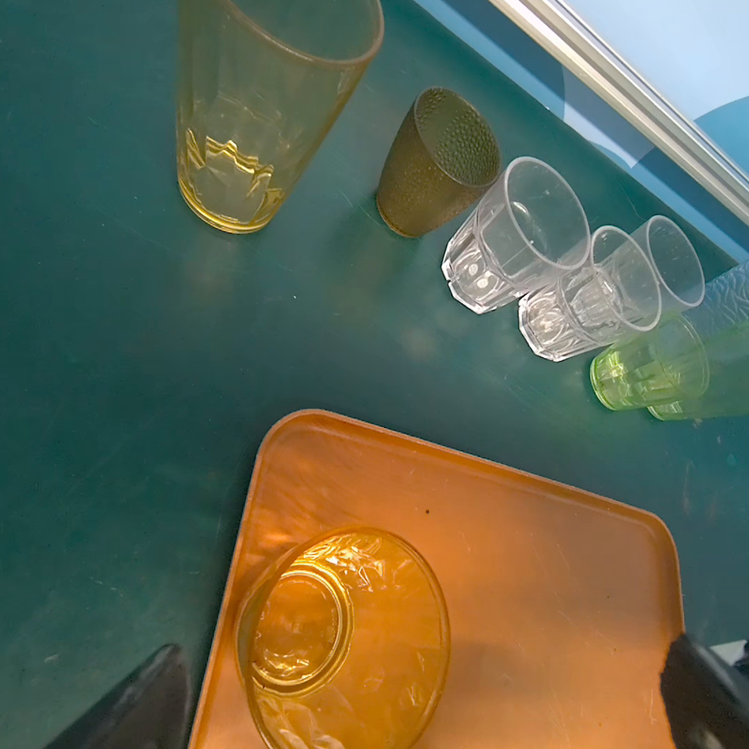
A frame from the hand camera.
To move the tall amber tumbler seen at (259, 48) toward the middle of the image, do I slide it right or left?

Right.

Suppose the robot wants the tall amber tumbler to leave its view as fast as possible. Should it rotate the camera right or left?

Right.

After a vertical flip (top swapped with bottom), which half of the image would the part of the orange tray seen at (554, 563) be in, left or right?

Right.

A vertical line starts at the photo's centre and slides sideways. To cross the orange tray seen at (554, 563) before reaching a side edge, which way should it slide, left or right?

Right.

